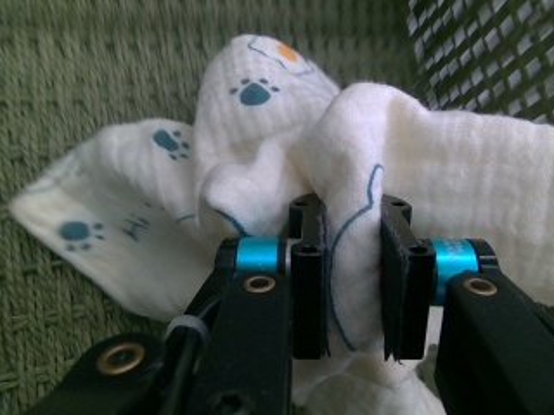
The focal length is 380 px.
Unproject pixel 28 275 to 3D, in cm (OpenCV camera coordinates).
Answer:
(-9.8, 2.7, 15.7)

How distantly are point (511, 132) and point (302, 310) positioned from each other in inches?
2.74

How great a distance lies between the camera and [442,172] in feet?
0.32

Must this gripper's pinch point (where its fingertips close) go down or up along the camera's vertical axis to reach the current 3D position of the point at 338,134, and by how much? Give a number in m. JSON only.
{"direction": "up", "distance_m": 0.026}

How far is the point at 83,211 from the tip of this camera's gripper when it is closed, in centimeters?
9.9

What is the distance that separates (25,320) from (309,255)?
0.13 metres

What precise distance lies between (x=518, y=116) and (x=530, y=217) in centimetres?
10.3

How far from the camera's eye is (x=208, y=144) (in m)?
0.14

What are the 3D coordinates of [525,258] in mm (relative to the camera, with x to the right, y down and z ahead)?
(65, 13, 93)

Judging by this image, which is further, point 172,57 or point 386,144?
point 172,57

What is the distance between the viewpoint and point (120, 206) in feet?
0.47

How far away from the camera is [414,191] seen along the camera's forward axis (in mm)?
102

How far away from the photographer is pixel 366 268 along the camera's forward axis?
0.290ft

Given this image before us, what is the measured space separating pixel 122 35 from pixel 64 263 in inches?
4.29

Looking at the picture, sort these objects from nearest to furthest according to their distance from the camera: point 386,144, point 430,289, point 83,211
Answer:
point 430,289
point 386,144
point 83,211

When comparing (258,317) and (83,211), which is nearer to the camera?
(258,317)

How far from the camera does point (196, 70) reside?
19.1 centimetres

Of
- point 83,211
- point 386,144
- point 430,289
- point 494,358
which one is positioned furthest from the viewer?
point 83,211

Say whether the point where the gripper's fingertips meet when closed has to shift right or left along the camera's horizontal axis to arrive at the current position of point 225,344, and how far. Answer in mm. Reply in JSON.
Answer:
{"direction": "left", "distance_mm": 27}

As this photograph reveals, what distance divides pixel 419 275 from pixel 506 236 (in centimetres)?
3.7

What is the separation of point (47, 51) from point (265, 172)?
13.4cm

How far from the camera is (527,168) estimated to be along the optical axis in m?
0.09

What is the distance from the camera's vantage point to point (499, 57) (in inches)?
6.85

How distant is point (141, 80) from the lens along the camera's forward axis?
183 millimetres

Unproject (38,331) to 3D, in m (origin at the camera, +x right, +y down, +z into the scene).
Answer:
(-0.092, 0.048, 0.153)

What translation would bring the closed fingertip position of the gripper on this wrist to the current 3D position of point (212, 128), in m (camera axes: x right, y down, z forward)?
(-0.043, -0.036, 0.025)
